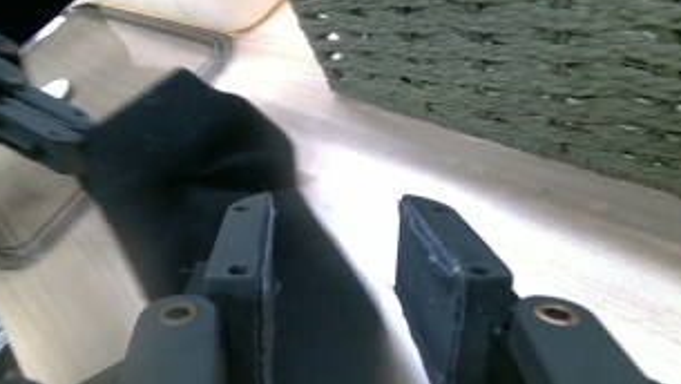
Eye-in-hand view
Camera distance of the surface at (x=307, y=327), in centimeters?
17.0
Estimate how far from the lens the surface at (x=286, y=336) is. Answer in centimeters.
17.0
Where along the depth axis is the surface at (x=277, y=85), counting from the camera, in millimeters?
275
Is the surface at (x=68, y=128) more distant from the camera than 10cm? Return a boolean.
True
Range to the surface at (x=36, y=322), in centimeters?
22.9
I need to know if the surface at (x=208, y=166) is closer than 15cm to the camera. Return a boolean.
False
